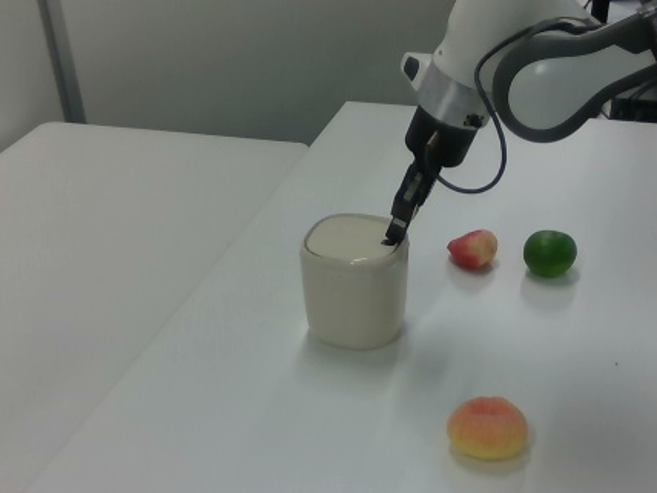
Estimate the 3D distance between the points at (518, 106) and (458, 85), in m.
0.12
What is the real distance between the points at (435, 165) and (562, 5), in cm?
21.5
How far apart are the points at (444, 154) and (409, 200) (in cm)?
6.5
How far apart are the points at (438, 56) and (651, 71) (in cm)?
24.0
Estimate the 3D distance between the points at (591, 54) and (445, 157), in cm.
23.0
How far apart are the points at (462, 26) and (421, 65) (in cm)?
8.8
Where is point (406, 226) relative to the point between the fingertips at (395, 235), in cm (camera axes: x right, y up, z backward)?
1.1, 0.9, 2.1
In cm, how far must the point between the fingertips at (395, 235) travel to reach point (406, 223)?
2.9
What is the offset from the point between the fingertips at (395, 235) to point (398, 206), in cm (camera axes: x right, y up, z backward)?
-0.5, 2.5, 7.9
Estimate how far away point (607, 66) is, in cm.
87.0
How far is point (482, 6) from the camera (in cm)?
95.5
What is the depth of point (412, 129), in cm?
107.7
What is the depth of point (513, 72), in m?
0.90
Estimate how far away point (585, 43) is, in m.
0.87
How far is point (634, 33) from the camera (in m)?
0.85
